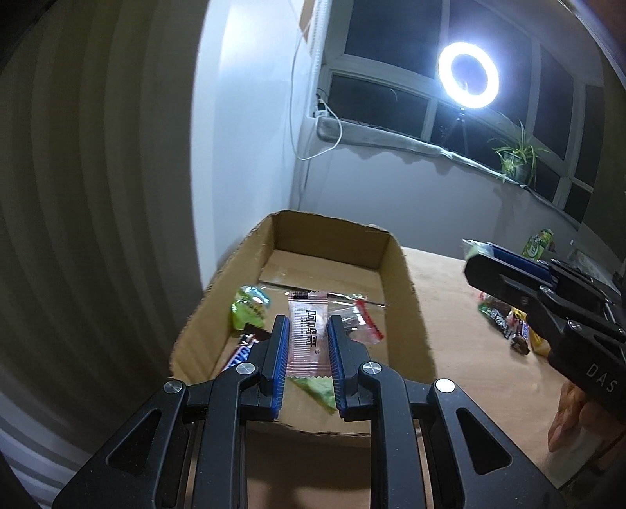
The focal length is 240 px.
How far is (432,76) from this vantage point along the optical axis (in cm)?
103.5

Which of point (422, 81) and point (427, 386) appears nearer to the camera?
point (427, 386)

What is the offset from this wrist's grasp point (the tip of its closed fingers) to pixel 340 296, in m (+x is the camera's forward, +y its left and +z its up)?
(0.146, -0.037, -0.008)

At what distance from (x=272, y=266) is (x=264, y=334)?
0.394 feet

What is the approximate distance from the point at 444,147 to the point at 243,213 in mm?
820

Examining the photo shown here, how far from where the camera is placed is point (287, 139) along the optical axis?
1.601 feet

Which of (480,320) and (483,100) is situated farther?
(483,100)

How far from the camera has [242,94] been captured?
0.589ft

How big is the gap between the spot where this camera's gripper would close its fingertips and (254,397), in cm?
6.4

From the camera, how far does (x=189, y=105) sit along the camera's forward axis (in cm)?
9.9

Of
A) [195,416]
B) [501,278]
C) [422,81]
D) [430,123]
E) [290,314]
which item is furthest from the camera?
[430,123]

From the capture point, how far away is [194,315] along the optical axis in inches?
5.94

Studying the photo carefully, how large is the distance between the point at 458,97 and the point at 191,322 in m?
1.002

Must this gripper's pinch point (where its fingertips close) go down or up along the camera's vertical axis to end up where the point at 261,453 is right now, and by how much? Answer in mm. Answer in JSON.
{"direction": "down", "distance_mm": 102}

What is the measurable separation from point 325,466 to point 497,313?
12.68 inches

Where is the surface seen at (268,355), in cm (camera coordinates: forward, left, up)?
(8.8, 1.6, -3.7)

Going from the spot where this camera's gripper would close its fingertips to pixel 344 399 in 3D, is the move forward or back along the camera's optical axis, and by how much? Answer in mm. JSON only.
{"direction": "back", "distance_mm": 61}

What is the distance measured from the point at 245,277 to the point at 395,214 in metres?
0.691

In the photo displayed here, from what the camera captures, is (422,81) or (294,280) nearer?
(294,280)

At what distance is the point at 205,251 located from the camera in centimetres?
16.7

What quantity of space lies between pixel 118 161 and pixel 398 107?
1.581 metres

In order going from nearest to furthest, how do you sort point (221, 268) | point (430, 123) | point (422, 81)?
point (221, 268) → point (422, 81) → point (430, 123)

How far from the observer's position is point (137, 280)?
0.582 ft

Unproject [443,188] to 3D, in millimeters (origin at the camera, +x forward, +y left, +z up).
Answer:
(732, -479, 253)

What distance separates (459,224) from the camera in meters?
0.793

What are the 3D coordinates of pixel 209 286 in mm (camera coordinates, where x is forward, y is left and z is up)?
(180, 79, -20)

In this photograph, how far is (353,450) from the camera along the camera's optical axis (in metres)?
0.135
